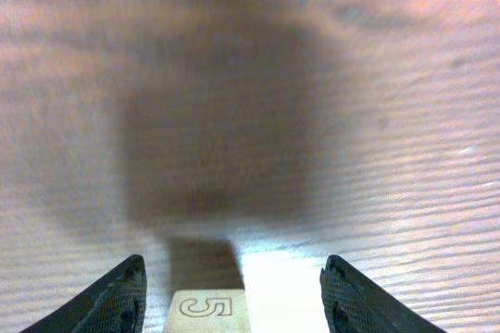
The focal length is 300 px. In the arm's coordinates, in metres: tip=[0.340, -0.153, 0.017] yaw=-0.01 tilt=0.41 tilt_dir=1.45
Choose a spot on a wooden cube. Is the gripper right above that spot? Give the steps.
Wooden cube: pixel (206, 310)
Spot straight below the gripper: (225, 244)
Gap right in the image ~ -0.007 m
Gap up in the image ~ -0.019 m
Image right, in the arm's axes = (cos(yaw), sin(yaw)) = (cos(-0.01), sin(-0.01)) = (1.000, -0.010)
Image up, in the arm's axes = (-sin(yaw), cos(yaw)) = (0.010, 1.000)
Move = gap right * image right + gap up * image up = -0.007 * (1.000, -0.010) + (-0.019) * (0.010, 1.000) = (-0.007, -0.019) m
Goal = tip + move = (0.340, -0.153) + (-0.007, -0.019) = (0.333, -0.172) m
Distance to move = sqrt((-0.007)**2 + (-0.019)**2) = 0.02025 m
Lined up (within 0.02 m)? 0.02025 >= 0.02, so no
